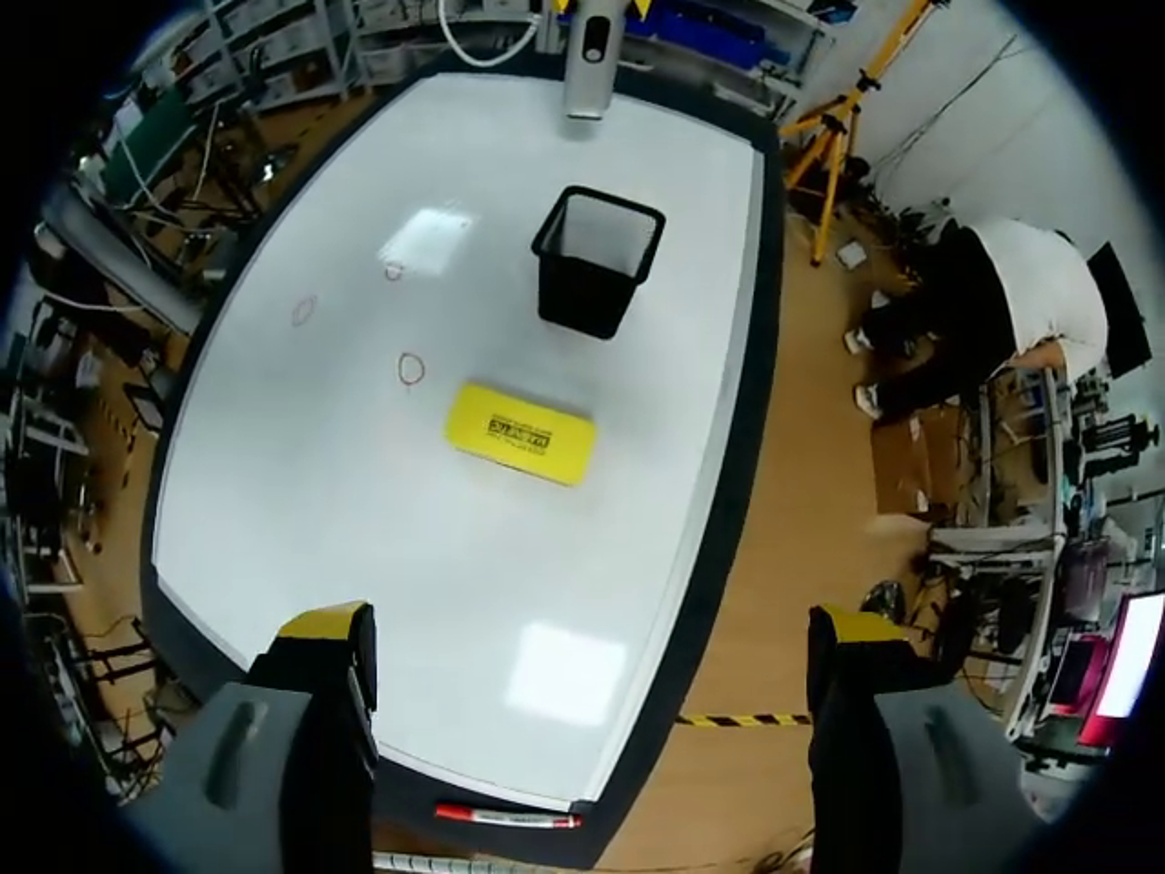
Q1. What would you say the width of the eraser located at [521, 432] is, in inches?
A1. 2.0

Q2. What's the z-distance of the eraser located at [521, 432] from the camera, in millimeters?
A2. 275

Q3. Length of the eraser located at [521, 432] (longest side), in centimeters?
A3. 11.0

